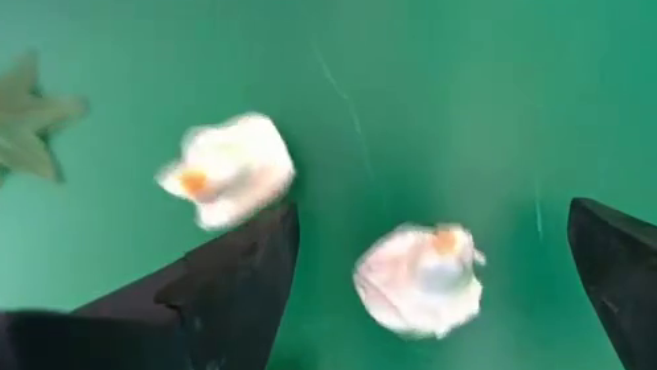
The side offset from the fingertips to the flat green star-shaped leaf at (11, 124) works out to 12.2 cm left.
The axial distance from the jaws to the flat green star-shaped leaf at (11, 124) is 2.6 cm.
